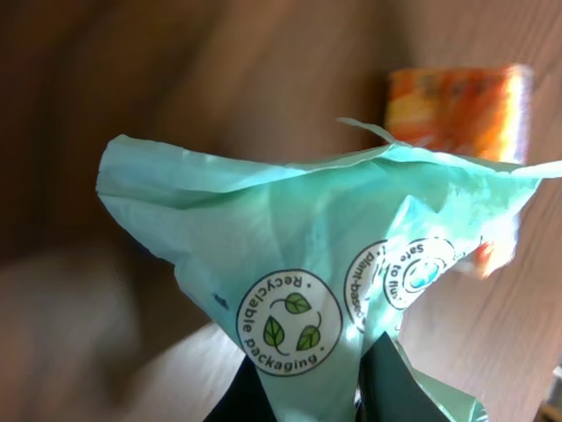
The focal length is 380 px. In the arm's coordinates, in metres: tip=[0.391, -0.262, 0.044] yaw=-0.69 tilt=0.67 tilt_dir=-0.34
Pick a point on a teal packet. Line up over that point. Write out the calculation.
Teal packet: at (307, 246)
Going straight down, the gripper lands at: (226, 283)
Gap right in the picture ~ -0.013 m (measured in the arm's xy plane; from this camera angle, the point appears right of the landing spot)
Gap up in the picture ~ 0.035 m
Picture right, in the arm's axes = (cos(yaw), sin(yaw)) = (cos(-0.69), sin(-0.69)) = (0.771, -0.637)
Picture up, in the arm's axes = (-sin(yaw), cos(yaw)) = (0.637, 0.771)
Move = gap right * picture right + gap up * picture up = -0.013 * (0.771, -0.637) + 0.035 * (0.637, 0.771) = (0.012, 0.035) m
New position = tip + move = (0.391, -0.262) + (0.012, 0.035) = (0.403, -0.227) m
Distance to move = sqrt(0.012**2 + 0.035**2) = 0.037 m
Lined up before moving (within 0.02 m)? 0.037 >= 0.02, so no
